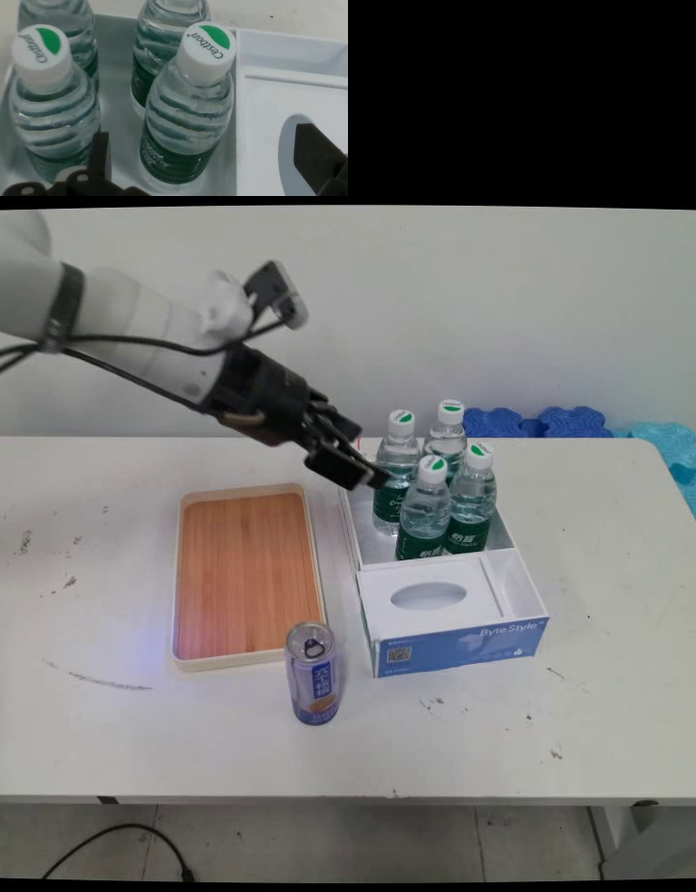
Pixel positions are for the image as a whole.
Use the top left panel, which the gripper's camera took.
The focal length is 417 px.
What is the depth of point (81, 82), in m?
0.259
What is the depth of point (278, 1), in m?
0.509
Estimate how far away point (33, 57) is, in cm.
22.4
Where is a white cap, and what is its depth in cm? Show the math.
Position in the image: (206, 49)
Opposite edges: (196, 83), (215, 24)
Size in the image = sqrt((215 - 196)**2 + (83 - 24)**2) = 62 px
Actual size ~ 3.6 cm
Depth = focal length * actual size / size in the image = 417 * 3.6 / 62 = 24.2 cm
